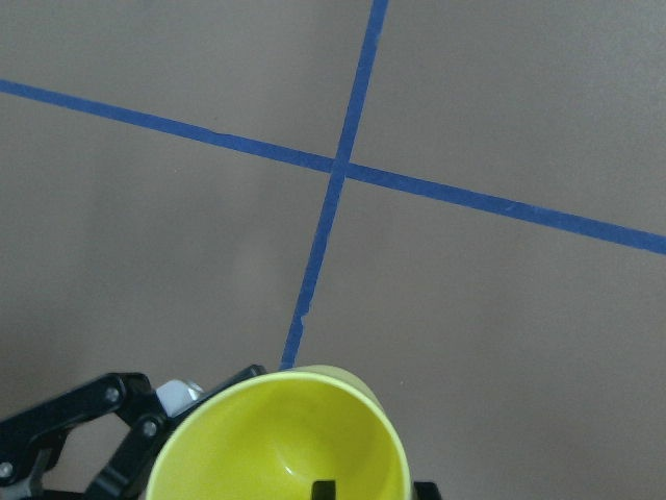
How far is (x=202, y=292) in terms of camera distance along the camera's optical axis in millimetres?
348

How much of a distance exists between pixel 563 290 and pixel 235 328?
21.5 centimetres

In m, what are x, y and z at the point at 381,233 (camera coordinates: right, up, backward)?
(0.031, 0.009, -0.311)

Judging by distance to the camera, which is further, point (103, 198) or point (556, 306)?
point (103, 198)

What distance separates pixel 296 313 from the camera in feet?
1.075

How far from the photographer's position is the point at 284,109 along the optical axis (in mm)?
329

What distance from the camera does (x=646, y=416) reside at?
10.61 inches

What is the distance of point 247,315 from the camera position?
33.8cm

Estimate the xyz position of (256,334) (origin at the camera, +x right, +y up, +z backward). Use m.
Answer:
(-0.054, -0.061, -0.336)

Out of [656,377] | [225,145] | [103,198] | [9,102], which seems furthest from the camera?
[9,102]

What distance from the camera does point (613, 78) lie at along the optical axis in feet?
0.896

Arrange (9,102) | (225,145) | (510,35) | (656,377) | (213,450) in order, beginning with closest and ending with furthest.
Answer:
(213,450)
(656,377)
(510,35)
(225,145)
(9,102)

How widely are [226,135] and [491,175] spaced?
18.3 centimetres

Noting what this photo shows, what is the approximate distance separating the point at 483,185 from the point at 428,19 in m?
0.111

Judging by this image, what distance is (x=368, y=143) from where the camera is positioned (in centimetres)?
31.3

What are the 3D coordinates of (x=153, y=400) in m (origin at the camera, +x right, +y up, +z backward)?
(-0.066, -0.056, -0.175)

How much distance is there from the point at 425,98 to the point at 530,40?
6.9 centimetres

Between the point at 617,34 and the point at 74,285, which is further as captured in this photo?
the point at 74,285

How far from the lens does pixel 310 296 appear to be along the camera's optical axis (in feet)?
1.065

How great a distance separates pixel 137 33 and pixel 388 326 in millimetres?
285

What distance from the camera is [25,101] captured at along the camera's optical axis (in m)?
0.393

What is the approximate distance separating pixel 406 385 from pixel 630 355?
0.425ft

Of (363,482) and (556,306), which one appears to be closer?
(363,482)
